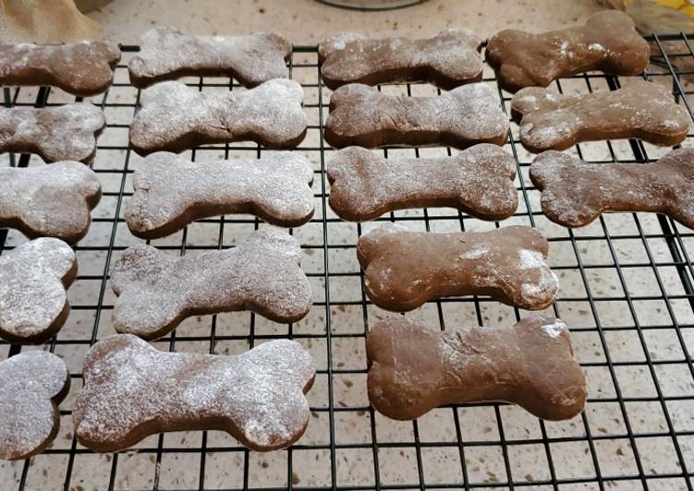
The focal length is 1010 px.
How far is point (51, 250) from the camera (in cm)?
43.1
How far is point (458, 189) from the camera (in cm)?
45.6
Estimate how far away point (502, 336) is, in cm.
41.0
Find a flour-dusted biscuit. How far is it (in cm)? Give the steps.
Position in the image: (192, 393)
Edge pixels: (78, 397), (307, 391)
Size in the image = sqrt((307 - 78)^2 + (397 - 391)^2) = 229 px
True size ≈ 8.8 cm
Distance = focal length * true size / size in the image = 1010 * 8.8 / 229 = 38.8 cm
